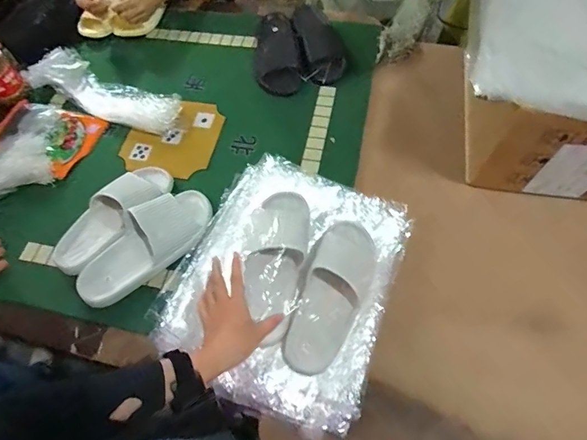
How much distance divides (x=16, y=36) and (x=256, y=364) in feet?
3.23

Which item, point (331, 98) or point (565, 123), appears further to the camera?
point (331, 98)

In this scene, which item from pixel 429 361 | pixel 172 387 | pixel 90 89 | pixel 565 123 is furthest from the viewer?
pixel 90 89

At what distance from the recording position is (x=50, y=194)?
32.96 inches

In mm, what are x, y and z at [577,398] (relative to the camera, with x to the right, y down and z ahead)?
(436, 274, 600)

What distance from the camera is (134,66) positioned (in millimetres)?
979

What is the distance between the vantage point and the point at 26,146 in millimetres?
837

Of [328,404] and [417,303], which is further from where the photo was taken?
[417,303]

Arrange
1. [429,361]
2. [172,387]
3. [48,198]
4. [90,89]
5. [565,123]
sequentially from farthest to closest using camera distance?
[90,89]
[48,198]
[429,361]
[565,123]
[172,387]

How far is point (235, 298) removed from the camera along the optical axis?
0.54m

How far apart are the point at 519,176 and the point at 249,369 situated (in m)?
0.59

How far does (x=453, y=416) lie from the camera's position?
0.63m

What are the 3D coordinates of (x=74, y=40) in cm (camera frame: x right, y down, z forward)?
(-56.6, -46.4, 101.8)

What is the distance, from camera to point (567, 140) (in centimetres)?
62.5

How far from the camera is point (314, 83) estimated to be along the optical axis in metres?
0.91

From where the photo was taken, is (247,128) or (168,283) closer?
(168,283)

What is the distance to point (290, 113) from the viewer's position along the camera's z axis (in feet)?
2.97

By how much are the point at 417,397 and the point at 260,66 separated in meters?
0.77

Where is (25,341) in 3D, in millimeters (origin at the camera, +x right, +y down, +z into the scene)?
(-461, 208, 677)

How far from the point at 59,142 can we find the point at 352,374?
78.2 centimetres

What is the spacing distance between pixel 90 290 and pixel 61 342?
97mm

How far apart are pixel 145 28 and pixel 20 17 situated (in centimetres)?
28.7

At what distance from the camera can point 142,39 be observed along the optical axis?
3.368ft
